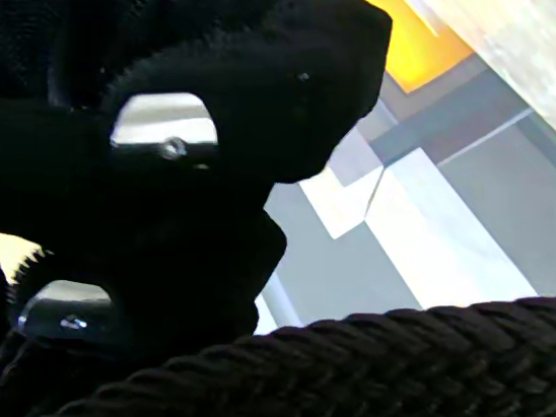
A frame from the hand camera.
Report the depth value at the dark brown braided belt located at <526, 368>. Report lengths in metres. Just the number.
0.060
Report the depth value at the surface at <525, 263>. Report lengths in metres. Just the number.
0.402
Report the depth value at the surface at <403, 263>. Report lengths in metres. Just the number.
0.432
